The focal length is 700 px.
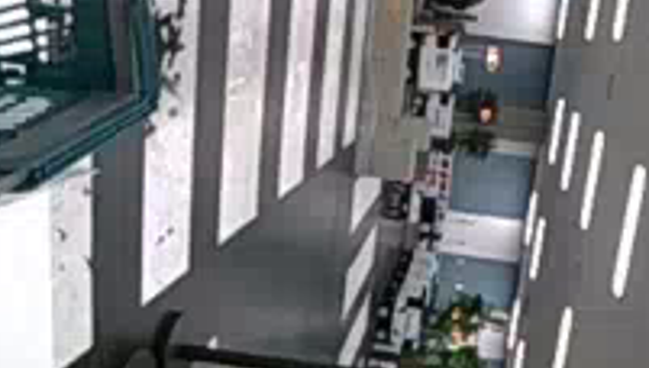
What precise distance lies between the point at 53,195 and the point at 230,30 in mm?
1350

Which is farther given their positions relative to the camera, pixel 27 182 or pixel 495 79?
pixel 495 79

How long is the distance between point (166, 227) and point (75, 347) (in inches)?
24.99

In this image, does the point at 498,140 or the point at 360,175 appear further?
the point at 498,140

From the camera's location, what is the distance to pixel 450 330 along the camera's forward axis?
10947 millimetres

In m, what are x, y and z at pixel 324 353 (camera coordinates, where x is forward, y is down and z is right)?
(6.562, 1.577, 0.020)

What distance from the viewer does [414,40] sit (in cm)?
916.8

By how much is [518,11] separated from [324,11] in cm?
733.9

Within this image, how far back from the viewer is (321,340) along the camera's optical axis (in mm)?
6228

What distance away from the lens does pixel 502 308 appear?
11.480 metres

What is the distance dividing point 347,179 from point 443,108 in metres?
4.828

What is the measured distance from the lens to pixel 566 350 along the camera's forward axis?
816.4cm

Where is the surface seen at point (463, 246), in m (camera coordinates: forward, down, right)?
(11.709, 1.071, 2.375)

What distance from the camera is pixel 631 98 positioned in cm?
701.8

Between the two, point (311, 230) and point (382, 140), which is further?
point (382, 140)

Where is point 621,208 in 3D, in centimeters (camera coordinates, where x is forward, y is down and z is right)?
(669.8, 24.1, 299.3)

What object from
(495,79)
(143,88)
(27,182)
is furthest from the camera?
(495,79)

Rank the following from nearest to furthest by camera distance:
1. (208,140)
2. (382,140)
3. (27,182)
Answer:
(27,182) → (208,140) → (382,140)

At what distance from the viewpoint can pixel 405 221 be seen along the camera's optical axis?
10808 mm

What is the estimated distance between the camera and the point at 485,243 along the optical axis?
1160.9 cm

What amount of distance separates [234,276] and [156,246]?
980 mm

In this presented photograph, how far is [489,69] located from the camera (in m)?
11.194

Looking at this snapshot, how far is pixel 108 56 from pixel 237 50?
2.849 m
